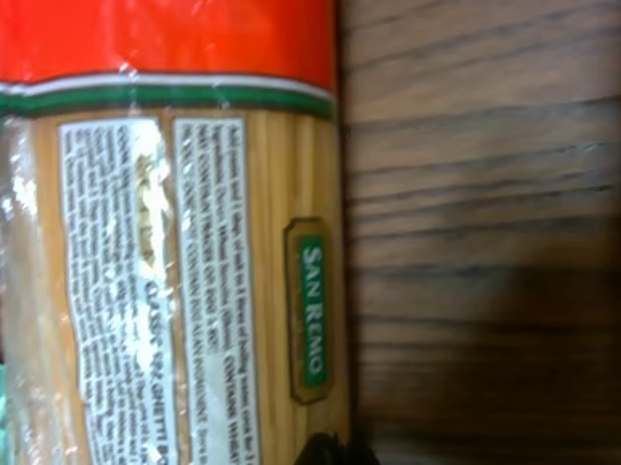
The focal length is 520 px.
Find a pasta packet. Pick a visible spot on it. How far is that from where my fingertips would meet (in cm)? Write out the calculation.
Where the fingertips would meet: pixel (340, 464), depth ~ 9.5 cm
Pasta packet: pixel (147, 92), depth ~ 8.5 cm
Ahead = object depth - fingertip depth = 8.5 - 9.5 = -1.0 cm
Right of the fingertips ~ -3.2 cm
Down from the fingertips ~ -6.4 cm
Total distance = sqrt(ahead**2 + right**2 + down**2) = sqrt((-1.0)**2 + (-3.2)**2 + (-6.4)**2) = 7.2 cm
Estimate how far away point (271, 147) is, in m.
0.09
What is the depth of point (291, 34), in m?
0.09
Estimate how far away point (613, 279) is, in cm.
9.6
